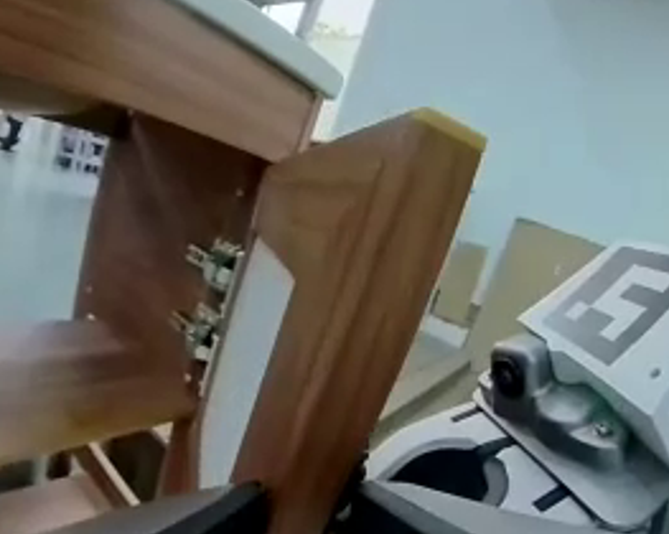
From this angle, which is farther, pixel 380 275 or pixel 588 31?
pixel 588 31

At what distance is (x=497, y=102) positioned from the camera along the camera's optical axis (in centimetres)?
217.6

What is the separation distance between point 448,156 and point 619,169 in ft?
7.734

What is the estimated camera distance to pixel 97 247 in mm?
519

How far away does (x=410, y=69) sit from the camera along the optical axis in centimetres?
247.1

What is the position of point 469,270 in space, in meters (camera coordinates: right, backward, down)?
(0.783, -2.186, 0.017)

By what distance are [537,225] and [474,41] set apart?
1.244m

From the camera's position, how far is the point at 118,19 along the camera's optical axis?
174mm

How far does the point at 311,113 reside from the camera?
0.322m

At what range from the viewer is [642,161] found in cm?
176.3

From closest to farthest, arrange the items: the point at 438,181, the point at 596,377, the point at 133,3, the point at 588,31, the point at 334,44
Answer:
1. the point at 438,181
2. the point at 596,377
3. the point at 133,3
4. the point at 588,31
5. the point at 334,44

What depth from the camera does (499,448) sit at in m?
0.144

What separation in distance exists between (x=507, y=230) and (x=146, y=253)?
210.1 cm

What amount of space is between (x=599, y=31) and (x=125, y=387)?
276.8 centimetres

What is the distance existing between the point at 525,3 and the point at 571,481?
2854mm

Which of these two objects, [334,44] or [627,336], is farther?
[334,44]

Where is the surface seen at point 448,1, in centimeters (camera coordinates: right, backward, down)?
(79.9, -233.4, -181.9)

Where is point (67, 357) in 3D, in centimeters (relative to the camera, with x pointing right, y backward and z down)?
(-28.7, -35.1, 9.5)

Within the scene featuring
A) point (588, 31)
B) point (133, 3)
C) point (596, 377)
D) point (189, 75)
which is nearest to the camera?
point (596, 377)

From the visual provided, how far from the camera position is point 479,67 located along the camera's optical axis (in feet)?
7.319

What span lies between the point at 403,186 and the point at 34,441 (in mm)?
317

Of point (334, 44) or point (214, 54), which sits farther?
point (334, 44)

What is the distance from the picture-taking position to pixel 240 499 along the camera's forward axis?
0.090 meters
